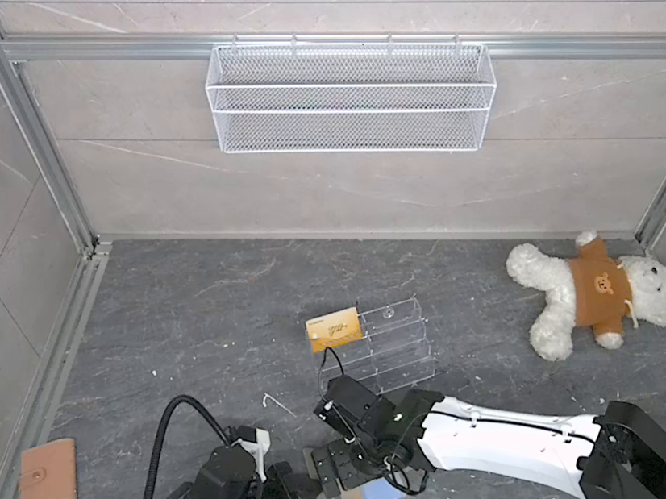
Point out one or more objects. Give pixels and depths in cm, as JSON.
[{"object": "white wire mesh basket", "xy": [251, 107], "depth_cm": 90.0}, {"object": "white teddy bear brown sweater", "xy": [601, 295], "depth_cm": 104.5}]
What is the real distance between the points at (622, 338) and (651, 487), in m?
0.577
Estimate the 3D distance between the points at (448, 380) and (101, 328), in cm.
64.2
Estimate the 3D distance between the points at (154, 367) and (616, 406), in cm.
77.0
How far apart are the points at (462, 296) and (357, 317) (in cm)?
26.2
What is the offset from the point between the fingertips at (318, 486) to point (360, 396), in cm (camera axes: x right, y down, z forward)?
5.5, -15.9, -15.4
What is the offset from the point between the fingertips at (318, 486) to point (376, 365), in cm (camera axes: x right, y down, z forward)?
9.2, -15.7, 14.3
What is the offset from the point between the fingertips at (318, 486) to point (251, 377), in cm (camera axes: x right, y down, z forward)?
-12.4, -13.2, 16.8
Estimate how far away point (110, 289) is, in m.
1.152
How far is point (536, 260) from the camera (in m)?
1.038
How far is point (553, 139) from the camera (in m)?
1.090
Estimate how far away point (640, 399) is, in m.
0.997
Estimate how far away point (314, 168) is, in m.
1.141
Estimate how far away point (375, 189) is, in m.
1.180
